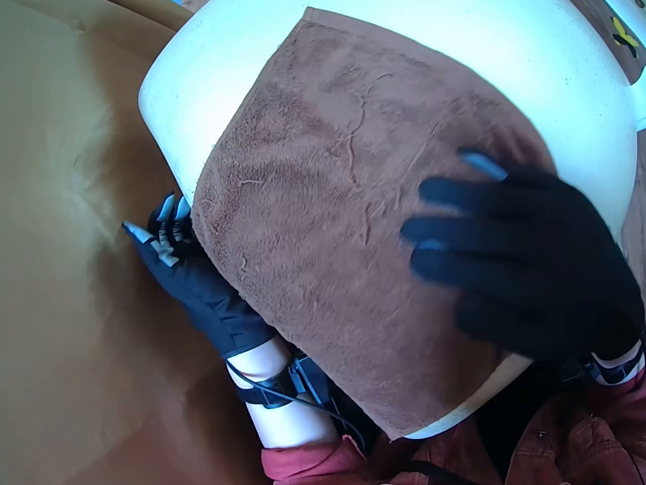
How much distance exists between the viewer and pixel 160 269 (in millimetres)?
247

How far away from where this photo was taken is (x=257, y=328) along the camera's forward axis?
0.28m

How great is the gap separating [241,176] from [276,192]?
31 mm

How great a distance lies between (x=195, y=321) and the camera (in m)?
0.28

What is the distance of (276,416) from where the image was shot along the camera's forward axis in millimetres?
280

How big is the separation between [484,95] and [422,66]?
0.160 feet

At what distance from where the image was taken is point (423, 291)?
0.19 meters

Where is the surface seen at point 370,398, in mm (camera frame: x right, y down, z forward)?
(42, 131, 225)

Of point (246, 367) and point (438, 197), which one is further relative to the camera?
point (246, 367)

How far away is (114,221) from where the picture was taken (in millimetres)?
271

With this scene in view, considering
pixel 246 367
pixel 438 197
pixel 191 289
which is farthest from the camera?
pixel 246 367

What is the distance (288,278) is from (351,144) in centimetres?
10.9

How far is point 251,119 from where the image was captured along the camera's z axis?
214 millimetres

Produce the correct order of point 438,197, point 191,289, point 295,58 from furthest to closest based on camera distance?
point 191,289 → point 295,58 → point 438,197

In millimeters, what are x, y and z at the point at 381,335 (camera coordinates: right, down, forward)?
(43, 67, 206)

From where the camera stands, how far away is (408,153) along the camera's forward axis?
0.19 m

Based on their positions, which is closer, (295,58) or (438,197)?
(438,197)

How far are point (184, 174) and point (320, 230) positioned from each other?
0.15 meters

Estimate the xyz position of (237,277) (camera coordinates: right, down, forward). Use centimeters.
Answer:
(-7.4, 3.1, 25.0)

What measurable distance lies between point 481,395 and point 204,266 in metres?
0.28

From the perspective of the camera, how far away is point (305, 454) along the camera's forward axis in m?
0.27

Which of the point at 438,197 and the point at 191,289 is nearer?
the point at 438,197

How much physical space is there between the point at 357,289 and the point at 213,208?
0.13 metres
